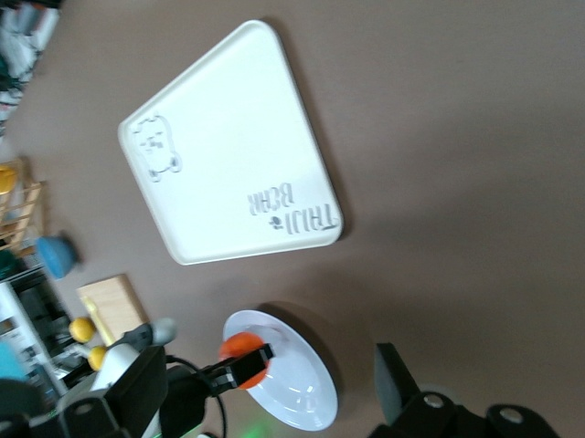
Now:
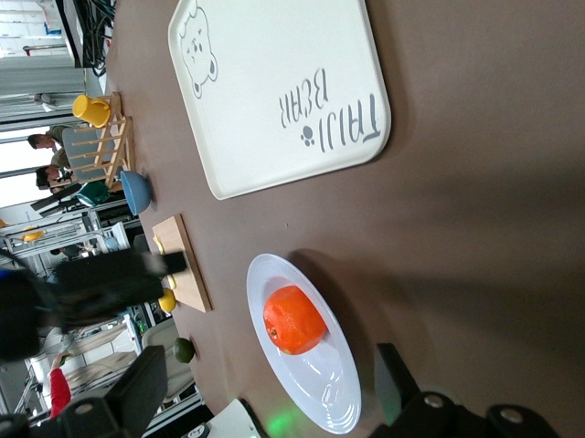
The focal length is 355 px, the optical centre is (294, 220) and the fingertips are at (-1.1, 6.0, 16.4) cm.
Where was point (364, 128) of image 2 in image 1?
[323, 222]
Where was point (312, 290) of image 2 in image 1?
[285, 328]
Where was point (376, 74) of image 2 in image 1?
[331, 194]
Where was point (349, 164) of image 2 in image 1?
[313, 246]
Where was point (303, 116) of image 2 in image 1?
[271, 209]
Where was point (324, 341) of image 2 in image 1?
[298, 363]
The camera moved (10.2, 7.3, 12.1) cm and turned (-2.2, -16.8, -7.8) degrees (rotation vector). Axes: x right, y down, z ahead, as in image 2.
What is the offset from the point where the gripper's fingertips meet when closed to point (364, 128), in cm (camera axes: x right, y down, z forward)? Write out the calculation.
In image 1: (323, 222)
Lens distortion: small
With the camera's turn undone = (323, 222) rotated by (2.2, 16.8, 7.8) degrees = (434, 220)
Parallax in y = 220 − 128 = 92 px
Pixels from centre = 220 − 220 = 0 px
Depth = (focal length × move down − pixels from centre × move ahead) ÷ parallax = (355 × 7.3 − 0 × 12.1) ÷ 92 = (2591.5 − 0) ÷ 92 = 2591.5 ÷ 92 = 28.2 cm
Right of the camera = (x − centre x) × depth ÷ focal length = (364 − 294) × 28.2 ÷ 355 = 5.6 cm
Down from the camera = (y − centre y) × depth ÷ focal length = (128 − 220) × 28.2 ÷ 355 = -7.3 cm
From the fingertips = (right, down, depth) − fingertips = (5.6, -7.3, 28.2) − (-1.1, 6.0, 16.4) = (6.7, -13.3, 11.8) cm
Is that point where the fingertips would close? no
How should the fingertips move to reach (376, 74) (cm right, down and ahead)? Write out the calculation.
In image 1: (331, 194)
Lens distortion: small
With the camera's turn undone = (331, 194) rotated by (2.2, 16.8, 7.8) degrees = (447, 191)
Parallax in y = 191 − 74 = 117 px
Pixels from centre = 191 − 220 = -29 px
Depth = (focal length × move down − pixels from centre × move ahead) ÷ parallax = (355 × 7.3 − (-29) × 12.1) ÷ 117 = (2591.5 − (-350.9)) ÷ 117 = 2942.4 ÷ 117 = 25.1 cm
Right of the camera = (x − centre x) × depth ÷ focal length = (376 − 294) × 25.1 ÷ 355 = 5.8 cm
Down from the camera = (y − centre y) × depth ÷ focal length = (74 − 220) × 25.1 ÷ 355 = -10.3 cm
From the fingertips = (right, down, depth) − fingertips = (5.8, -10.3, 25.1) − (-1.1, 6.0, 16.4) = (6.9, -16.3, 8.7) cm
Is that point where the fingertips would close? no
